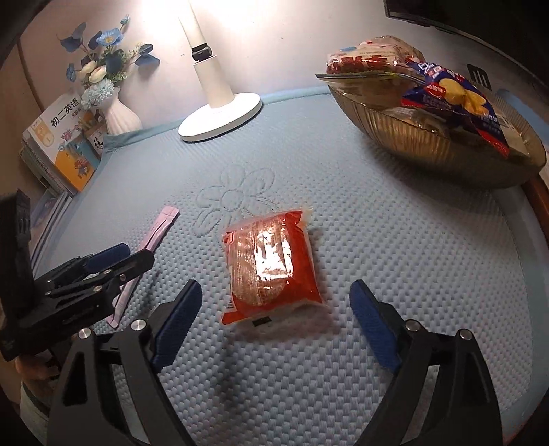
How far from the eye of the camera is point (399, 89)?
0.373ft

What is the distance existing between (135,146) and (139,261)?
0.396m

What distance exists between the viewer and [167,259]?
6.96 inches

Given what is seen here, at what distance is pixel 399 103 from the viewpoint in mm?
122

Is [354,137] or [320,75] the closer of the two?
[320,75]

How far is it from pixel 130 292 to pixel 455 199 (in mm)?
311

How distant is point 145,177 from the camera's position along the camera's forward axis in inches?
11.28

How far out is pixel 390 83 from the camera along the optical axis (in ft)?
0.374

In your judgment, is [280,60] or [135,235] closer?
[135,235]

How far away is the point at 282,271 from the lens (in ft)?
0.365

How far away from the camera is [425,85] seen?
0.310ft

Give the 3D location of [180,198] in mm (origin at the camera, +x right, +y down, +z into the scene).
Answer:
(-108, -32, 225)

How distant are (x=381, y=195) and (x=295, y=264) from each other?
0.102 metres

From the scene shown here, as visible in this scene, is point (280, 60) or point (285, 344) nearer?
point (285, 344)

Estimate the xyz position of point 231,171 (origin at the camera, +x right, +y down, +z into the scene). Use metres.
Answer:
(-0.049, -0.061, 0.229)

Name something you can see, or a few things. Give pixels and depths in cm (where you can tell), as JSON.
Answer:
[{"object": "glass bowl", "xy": [411, 127]}, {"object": "red snack packet", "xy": [270, 264], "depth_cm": 11.6}]

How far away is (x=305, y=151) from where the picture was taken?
0.220m

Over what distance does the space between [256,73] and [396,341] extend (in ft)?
1.531
